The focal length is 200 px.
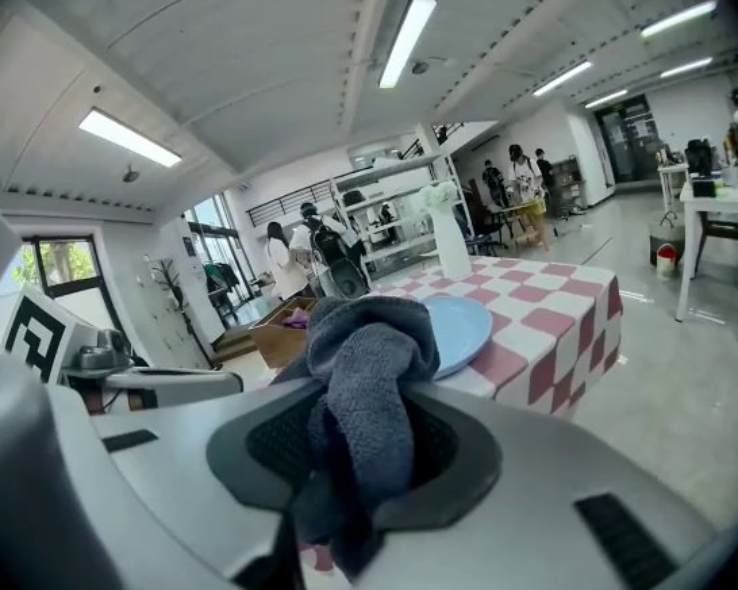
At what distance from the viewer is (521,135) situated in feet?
10.628

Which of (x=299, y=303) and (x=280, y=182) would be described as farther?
(x=280, y=182)

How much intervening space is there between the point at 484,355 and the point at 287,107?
3.106 metres

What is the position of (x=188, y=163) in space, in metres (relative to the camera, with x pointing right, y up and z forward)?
(-2.513, 1.800, 1.925)

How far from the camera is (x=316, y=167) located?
669.3cm

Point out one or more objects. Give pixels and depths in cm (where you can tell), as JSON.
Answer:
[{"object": "cloth", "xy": [365, 398]}, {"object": "plate", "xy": [460, 330], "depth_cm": 34.9}]

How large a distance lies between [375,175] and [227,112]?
2134 millimetres

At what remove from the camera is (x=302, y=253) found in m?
2.118

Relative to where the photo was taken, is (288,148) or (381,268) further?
(381,268)

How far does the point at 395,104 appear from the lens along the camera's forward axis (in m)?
2.465

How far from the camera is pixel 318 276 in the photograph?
2112 millimetres

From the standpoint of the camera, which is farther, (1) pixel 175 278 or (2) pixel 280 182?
(2) pixel 280 182

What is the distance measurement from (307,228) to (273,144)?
6.415 ft

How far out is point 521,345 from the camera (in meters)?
0.265

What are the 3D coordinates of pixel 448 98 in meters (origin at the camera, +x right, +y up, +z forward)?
(1.364, 3.241, 2.442)

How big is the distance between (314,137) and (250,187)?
4745 mm

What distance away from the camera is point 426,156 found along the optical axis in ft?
9.069

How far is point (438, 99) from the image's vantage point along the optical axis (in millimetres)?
2504
